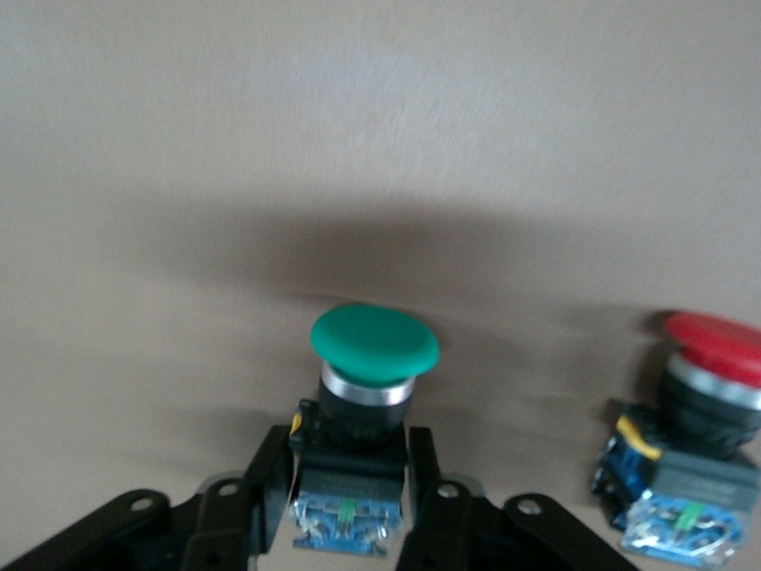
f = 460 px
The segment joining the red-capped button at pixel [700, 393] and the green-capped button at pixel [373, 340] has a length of 102 millimetres.
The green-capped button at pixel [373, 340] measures 38 millimetres across.
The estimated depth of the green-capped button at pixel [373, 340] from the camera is 135 millimetres.
